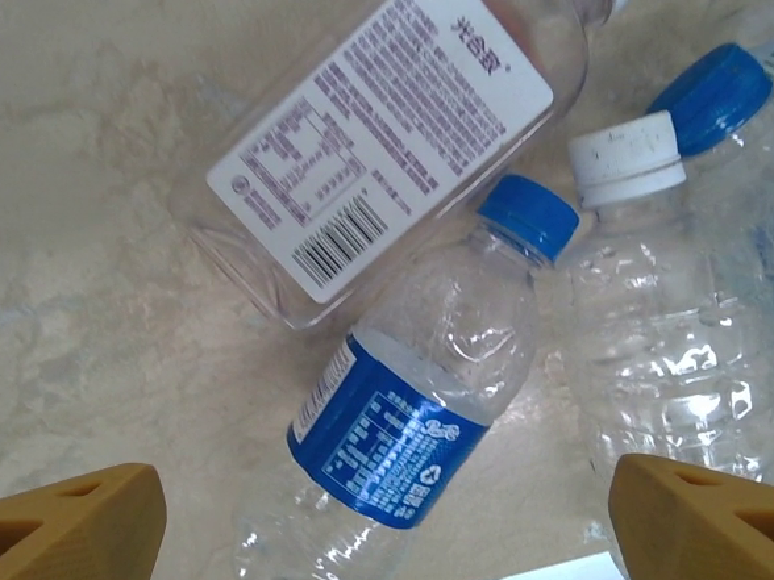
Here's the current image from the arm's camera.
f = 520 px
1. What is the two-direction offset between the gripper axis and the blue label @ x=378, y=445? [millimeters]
Shift 1 mm to the left and 33 mm down.
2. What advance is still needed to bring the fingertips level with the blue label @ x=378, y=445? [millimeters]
I'd say 46 mm.
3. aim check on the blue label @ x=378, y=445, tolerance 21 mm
No.
